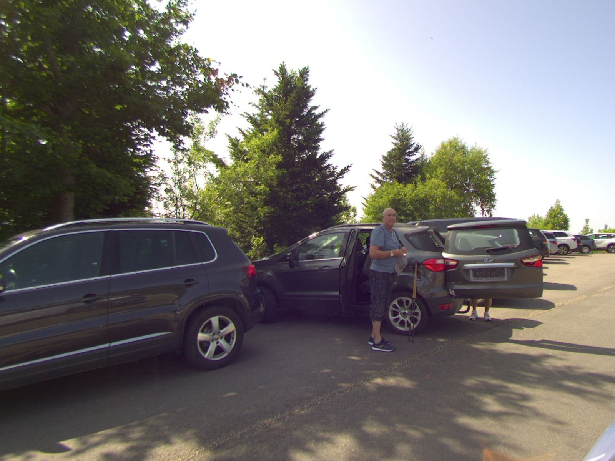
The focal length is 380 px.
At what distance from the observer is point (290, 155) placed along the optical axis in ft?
46.9

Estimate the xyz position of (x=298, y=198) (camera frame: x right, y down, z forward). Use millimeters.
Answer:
(-317, -1198, 14651)

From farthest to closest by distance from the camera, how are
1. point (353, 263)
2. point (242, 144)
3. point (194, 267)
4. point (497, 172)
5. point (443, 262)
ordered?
point (497, 172)
point (242, 144)
point (443, 262)
point (353, 263)
point (194, 267)

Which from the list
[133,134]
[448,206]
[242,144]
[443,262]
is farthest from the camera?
[448,206]

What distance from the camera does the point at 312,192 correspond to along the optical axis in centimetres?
1472

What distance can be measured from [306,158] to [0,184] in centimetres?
985

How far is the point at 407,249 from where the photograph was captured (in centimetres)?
481

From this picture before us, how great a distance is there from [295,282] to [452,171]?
949 inches

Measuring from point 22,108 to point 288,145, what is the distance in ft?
29.1

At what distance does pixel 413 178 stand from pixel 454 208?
492 centimetres

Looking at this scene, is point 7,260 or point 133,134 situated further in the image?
point 133,134

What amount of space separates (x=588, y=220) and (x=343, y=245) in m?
52.6

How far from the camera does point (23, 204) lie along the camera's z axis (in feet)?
25.8

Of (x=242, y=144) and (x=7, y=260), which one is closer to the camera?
(x=7, y=260)

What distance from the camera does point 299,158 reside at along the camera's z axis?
571 inches

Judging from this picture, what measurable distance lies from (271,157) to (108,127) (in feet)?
18.8

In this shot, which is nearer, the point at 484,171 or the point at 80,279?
the point at 80,279

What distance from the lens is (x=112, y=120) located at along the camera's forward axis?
674cm

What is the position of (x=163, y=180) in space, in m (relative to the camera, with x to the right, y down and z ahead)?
(-4.24, -1.44, 11.51)

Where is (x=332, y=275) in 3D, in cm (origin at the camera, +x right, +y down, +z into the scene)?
(41, 69, 603)

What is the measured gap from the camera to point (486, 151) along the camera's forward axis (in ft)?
93.5

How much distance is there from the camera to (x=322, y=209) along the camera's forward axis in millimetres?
14155

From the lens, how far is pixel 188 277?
419cm
